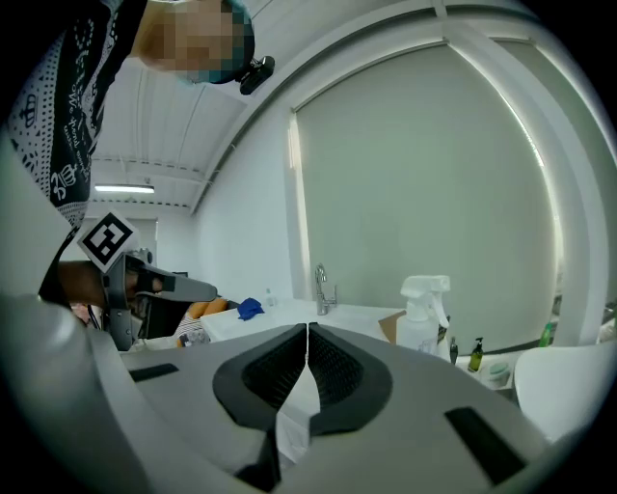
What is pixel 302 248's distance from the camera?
1.030m

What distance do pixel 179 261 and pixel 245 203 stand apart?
3.318 meters

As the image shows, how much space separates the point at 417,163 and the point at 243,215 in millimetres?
1461

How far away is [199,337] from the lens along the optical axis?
2.815ft

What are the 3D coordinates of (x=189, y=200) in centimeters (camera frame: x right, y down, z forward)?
(-320.5, -138.7, 312.5)

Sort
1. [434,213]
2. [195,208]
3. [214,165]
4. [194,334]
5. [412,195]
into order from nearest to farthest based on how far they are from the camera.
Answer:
1. [434,213]
2. [412,195]
3. [194,334]
4. [214,165]
5. [195,208]

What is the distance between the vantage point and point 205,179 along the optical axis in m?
2.274

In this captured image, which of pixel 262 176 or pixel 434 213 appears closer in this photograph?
pixel 434 213

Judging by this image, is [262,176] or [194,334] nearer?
[194,334]

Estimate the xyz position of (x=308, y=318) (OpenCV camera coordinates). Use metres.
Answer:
(-0.001, 0.335, 0.677)

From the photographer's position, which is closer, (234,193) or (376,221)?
(376,221)

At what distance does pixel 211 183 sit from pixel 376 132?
114.38 inches

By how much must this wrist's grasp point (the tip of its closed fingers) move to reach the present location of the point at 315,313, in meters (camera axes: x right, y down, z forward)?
(0.046, 0.267, 0.608)

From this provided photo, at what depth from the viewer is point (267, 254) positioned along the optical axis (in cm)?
107.7

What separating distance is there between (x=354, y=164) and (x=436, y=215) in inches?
22.27

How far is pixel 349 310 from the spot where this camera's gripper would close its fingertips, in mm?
599

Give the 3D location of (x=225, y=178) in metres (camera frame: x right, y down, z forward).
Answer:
(-1.241, -1.099, 1.844)

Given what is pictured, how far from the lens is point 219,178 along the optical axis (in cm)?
204.8

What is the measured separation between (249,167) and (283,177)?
67.8 cm

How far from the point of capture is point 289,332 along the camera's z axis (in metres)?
0.092

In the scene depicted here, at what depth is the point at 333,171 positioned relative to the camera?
2.990ft

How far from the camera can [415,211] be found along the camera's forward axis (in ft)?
2.022

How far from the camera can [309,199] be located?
104.1 centimetres

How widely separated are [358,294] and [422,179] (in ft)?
2.384

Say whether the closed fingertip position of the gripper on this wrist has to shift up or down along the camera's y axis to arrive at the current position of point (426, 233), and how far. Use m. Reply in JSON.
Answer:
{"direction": "up", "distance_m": 0.144}

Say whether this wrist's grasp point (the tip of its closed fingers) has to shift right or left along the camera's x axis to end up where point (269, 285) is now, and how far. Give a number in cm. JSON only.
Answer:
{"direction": "left", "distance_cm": 28.9}

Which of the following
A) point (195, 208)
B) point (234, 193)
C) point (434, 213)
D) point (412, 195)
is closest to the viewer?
point (434, 213)
